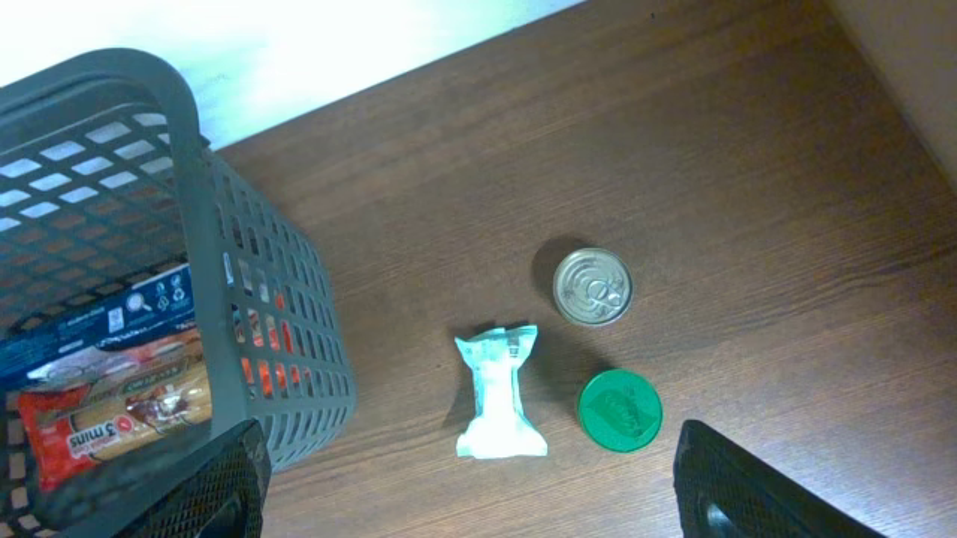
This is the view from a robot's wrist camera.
<question>In the approach direction, what's the distance between the fingertips and the basket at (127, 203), in millimetres?</question>
<answer>around 327 millimeters</answer>
<question>In the approach direction, what's the distance between the fingertips and the tin can at (592, 278), in millimetres?</question>
<answer>around 349 millimeters</answer>
<question>Relative to the hand, does the basket fall on the left or right?</question>
<answer>left</answer>
